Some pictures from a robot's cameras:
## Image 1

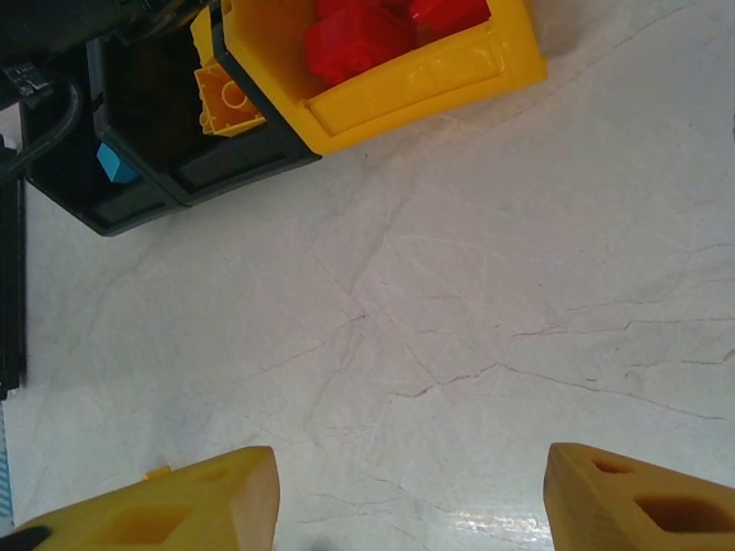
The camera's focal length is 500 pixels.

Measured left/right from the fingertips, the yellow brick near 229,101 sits 0.089 metres left.
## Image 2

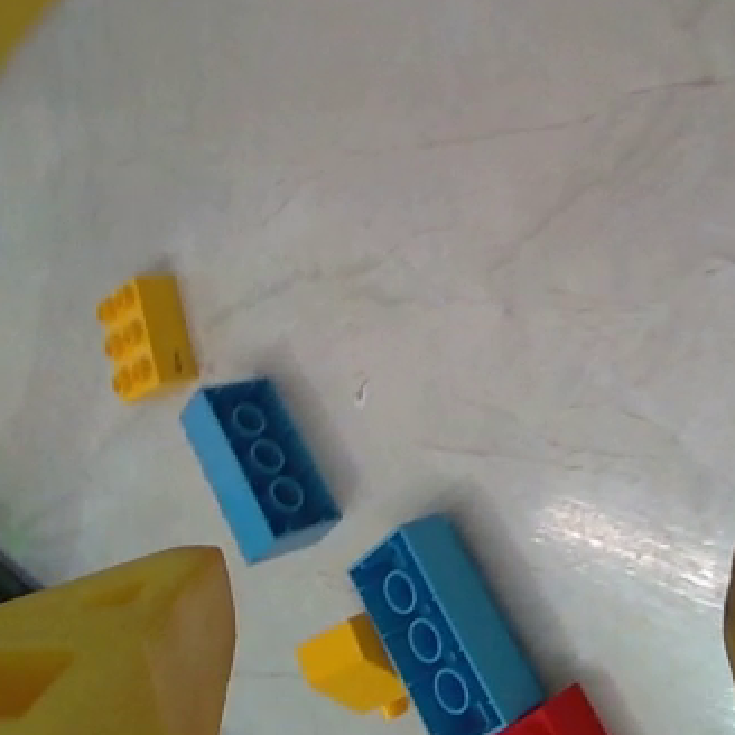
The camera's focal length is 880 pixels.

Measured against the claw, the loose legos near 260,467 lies left.
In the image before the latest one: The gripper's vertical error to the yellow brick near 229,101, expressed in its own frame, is 0.044 metres up.
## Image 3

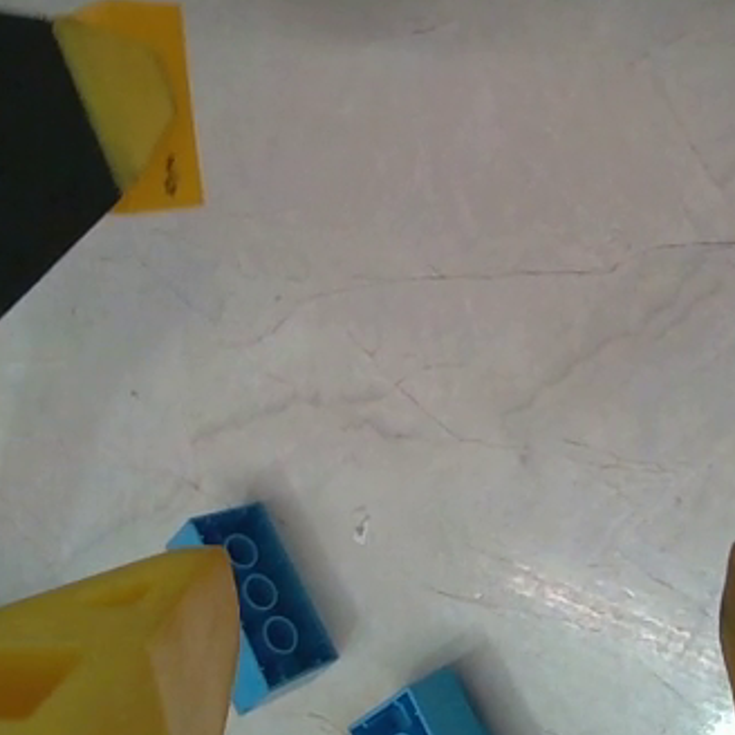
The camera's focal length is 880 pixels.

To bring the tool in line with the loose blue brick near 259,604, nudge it left.
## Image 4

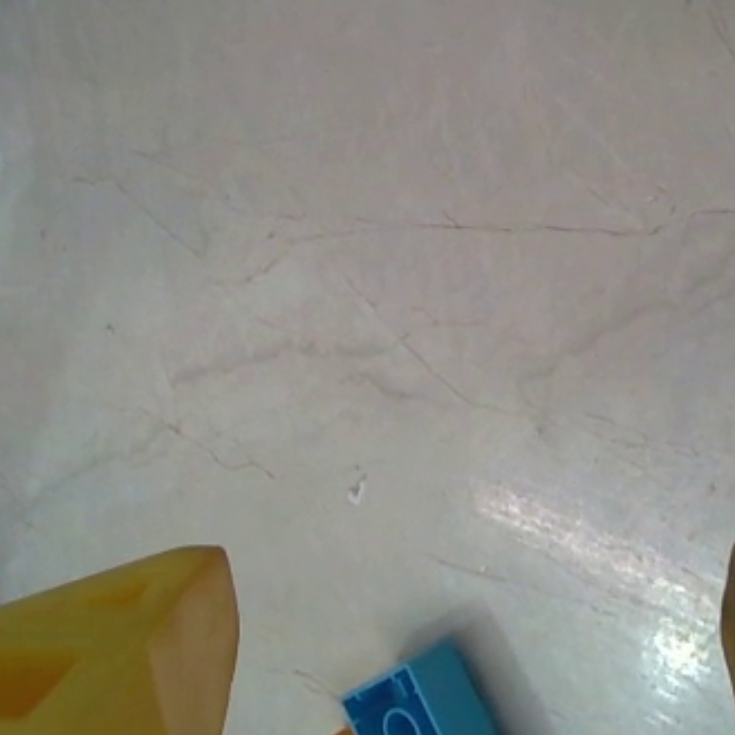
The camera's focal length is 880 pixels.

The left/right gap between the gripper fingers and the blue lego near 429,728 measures 0.011 metres left.
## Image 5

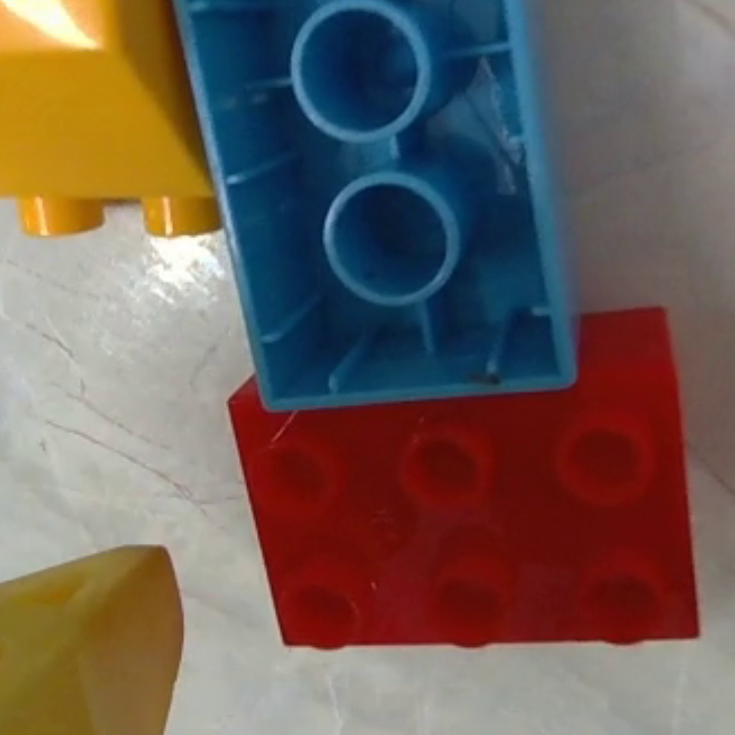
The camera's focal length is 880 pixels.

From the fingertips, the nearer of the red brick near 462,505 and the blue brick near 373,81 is the red brick.
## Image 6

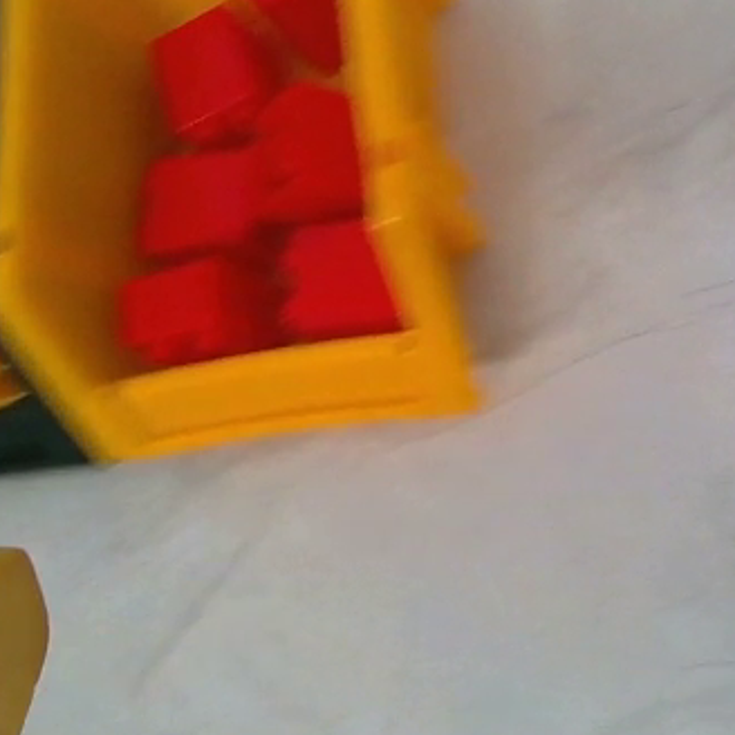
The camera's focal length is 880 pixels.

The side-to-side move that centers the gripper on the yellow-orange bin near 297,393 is 0.048 metres left.
